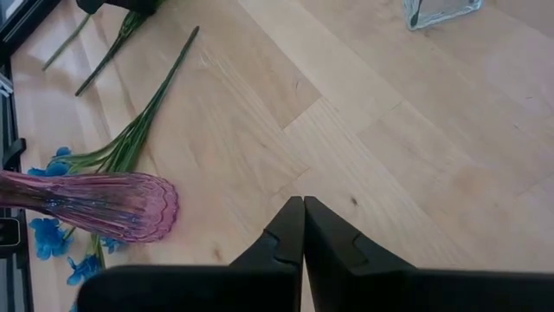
> Looking at this photo, what's the depth of the spot at pixel x=331, y=105?
Roughly 248mm.
> Tell me if the spot at pixel x=130, y=68 is farther away than the spot at pixel x=424, y=222. Yes or no?
Yes.
> How far does the spot at pixel x=80, y=165 sit from the spot at pixel x=331, y=105?
313mm or so.
> How far would I have to move to get from the spot at pixel x=193, y=100 to the spot at pixel x=400, y=146 in a straight line?
Somewhere around 226mm.
> depth of the spot at pixel x=513, y=269
Maybe 169mm.
